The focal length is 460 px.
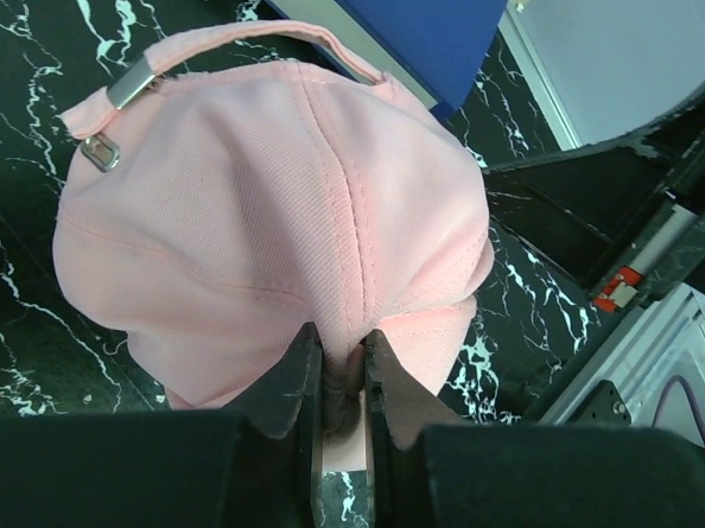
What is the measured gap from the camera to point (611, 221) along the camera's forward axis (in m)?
0.20

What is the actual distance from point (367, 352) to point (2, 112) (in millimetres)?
344

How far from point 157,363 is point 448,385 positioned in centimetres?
34.3

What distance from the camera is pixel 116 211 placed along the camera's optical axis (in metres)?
0.17

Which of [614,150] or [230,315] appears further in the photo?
[614,150]

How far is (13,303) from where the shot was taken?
0.31 m

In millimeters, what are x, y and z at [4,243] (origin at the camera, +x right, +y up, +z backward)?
(-239, 14, -314)

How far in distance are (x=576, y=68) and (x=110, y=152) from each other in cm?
58.6

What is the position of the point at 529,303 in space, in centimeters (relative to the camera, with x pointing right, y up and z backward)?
(19.8, -4.4, -51.4)

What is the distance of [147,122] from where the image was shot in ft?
0.59

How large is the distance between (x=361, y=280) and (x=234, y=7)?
14.23 inches

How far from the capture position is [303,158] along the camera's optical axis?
137 mm

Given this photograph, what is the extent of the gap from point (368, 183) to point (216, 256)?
2.32 inches

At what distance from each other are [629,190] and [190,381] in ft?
0.64

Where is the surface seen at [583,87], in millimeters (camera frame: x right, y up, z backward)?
(294, 225, -586)

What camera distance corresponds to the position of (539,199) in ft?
0.71

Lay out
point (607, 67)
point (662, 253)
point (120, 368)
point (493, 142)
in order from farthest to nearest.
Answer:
1. point (607, 67)
2. point (493, 142)
3. point (120, 368)
4. point (662, 253)

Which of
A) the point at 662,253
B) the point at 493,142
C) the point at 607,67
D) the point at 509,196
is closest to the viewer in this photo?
the point at 662,253

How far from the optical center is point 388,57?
0.38 metres

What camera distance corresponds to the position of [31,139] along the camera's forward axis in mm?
325

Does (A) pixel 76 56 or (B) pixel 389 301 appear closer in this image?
(B) pixel 389 301

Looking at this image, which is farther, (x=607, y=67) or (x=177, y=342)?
(x=607, y=67)

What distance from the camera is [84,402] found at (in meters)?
0.33
